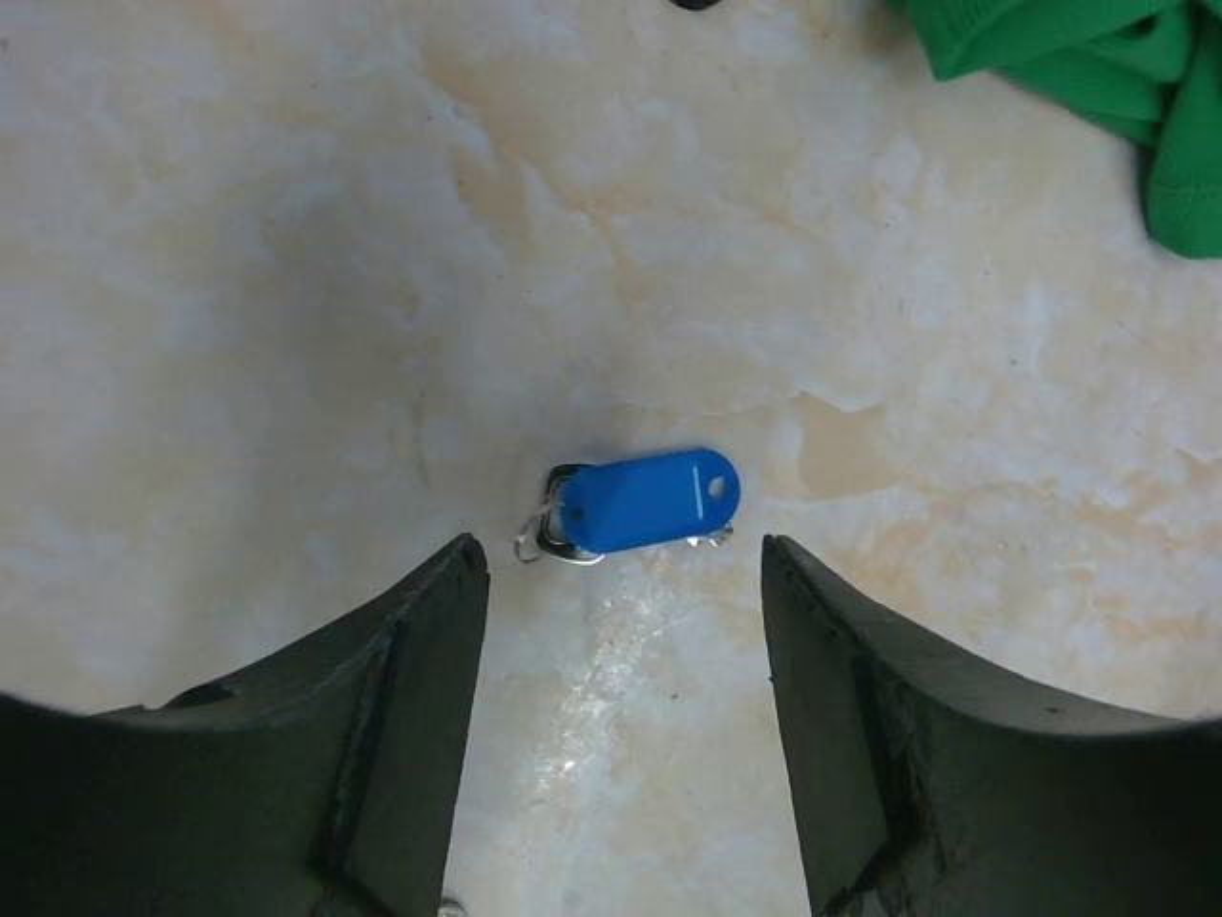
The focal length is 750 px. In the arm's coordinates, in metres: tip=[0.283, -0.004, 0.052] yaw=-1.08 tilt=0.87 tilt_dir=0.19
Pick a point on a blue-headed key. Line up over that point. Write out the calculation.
Blue-headed key: pixel (640, 503)
Where the gripper would land: (581, 531)
Offset right in the picture ≈ 0.015 m
Offset up in the picture ≈ 0.007 m
Picture right, in the arm's axes = (cos(yaw), sin(yaw)) = (cos(-1.08), sin(-1.08)) = (0.471, -0.882)
Picture up, in the arm's axes = (-sin(yaw), cos(yaw)) = (0.882, 0.471)
Move = offset right · picture right + offset up · picture up = 0.015 · (0.471, -0.882) + 0.007 · (0.882, 0.471) = (0.013, -0.010) m
Target = tip + move = (0.283, -0.004) + (0.013, -0.010) = (0.296, -0.014) m
Distance to move = √(0.013² + (-0.010)²) = 0.016 m
Lined up to begin with (within 0.02 m)? 0.016 < 0.02, so yes
